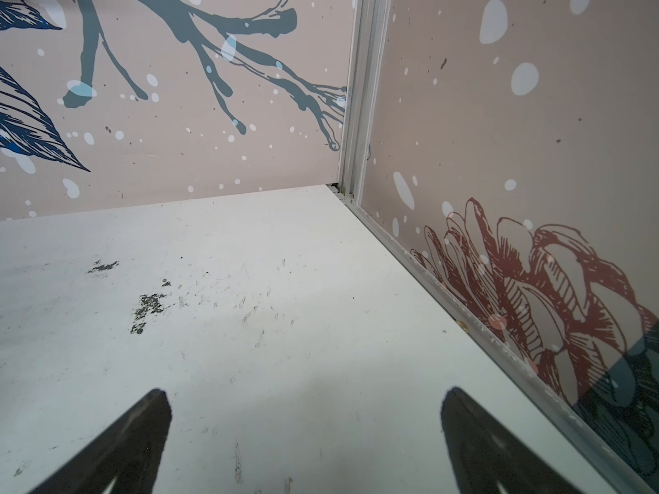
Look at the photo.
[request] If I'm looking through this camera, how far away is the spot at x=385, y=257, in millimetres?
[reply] 359 millimetres
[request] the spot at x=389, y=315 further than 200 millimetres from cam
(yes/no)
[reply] Yes
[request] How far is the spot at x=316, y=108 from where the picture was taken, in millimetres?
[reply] 478 millimetres
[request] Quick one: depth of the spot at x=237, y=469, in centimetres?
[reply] 17.0 centimetres
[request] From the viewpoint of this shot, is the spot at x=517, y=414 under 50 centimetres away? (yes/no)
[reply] Yes
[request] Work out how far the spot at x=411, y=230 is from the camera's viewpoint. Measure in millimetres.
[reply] 433 millimetres
